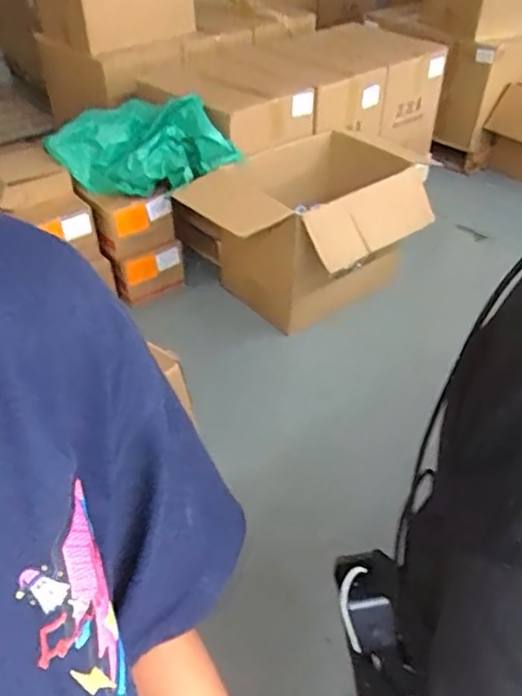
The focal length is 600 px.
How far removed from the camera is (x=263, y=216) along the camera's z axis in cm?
147.0

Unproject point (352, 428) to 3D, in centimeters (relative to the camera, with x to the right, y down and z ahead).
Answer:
(28.4, 24.7, 184.8)

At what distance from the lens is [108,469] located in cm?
28.1

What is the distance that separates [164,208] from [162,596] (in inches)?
59.20

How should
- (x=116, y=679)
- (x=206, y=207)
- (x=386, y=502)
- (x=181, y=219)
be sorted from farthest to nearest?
1. (x=181, y=219)
2. (x=386, y=502)
3. (x=206, y=207)
4. (x=116, y=679)

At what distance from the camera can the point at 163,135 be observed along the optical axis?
5.385 ft

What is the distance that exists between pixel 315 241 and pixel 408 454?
70.5 centimetres

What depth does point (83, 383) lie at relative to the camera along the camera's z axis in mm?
251

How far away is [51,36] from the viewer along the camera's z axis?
7.340 feet

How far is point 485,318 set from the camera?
0.401m

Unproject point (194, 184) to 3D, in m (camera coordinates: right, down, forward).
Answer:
(-0.179, -0.439, 1.600)

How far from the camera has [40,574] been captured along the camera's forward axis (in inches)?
9.12

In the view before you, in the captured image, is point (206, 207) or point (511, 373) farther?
point (206, 207)

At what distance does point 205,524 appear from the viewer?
37.9cm

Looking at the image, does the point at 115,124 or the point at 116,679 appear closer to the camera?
the point at 116,679

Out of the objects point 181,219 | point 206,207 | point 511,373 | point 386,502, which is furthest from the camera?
point 181,219

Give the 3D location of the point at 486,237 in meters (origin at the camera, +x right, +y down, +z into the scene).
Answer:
(0.779, -0.382, 2.048)

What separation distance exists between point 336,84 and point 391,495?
1230mm

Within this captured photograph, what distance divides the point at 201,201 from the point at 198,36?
3.341 feet

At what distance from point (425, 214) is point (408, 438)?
644 mm

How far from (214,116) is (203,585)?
1458 mm

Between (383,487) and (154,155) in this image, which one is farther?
(383,487)

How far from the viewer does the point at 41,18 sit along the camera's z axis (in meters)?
2.213
